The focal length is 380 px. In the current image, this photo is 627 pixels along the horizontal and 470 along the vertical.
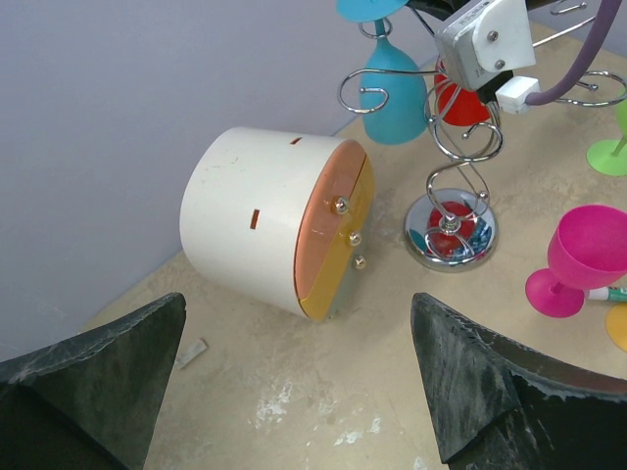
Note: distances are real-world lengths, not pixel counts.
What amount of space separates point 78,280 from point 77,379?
25.96 inches

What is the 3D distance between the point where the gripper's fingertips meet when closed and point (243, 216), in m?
0.292

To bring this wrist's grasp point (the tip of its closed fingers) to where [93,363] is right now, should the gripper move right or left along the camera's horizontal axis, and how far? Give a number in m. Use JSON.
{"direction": "left", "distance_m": 0.043}

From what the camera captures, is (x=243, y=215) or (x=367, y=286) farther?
(x=367, y=286)

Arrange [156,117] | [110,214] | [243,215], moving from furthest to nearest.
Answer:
[110,214], [156,117], [243,215]

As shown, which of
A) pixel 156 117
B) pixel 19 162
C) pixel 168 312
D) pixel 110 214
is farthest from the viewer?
pixel 110 214

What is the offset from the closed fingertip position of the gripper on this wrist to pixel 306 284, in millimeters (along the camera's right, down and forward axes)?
(-6, 27, 278)

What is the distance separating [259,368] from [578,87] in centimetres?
75.9

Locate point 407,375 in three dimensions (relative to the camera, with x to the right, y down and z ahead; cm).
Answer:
(12.5, 19.3, 53.5)

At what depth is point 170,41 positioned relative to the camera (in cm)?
50.2

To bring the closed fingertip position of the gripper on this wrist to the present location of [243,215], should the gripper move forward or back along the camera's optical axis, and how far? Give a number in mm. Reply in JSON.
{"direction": "forward", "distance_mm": 278}

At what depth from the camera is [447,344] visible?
4.31 inches

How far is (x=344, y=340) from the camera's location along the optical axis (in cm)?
57.8

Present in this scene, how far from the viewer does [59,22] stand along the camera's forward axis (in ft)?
1.370

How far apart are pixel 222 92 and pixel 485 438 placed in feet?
1.994

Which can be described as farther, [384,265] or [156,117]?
[384,265]

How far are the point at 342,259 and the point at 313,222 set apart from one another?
11.2 centimetres

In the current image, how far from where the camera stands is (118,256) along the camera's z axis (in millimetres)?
657

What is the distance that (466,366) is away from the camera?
96 mm

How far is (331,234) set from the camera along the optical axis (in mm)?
453

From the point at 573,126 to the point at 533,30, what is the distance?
0.274 m

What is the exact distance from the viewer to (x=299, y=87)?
2.231 feet

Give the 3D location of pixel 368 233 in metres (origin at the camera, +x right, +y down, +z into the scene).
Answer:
(0.082, -0.008, 0.620)

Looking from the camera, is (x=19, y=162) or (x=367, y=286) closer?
(x=19, y=162)

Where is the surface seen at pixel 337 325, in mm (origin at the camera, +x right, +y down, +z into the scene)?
(29, 135, 591)

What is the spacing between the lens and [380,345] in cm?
56.2

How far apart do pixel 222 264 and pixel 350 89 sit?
18.94 inches
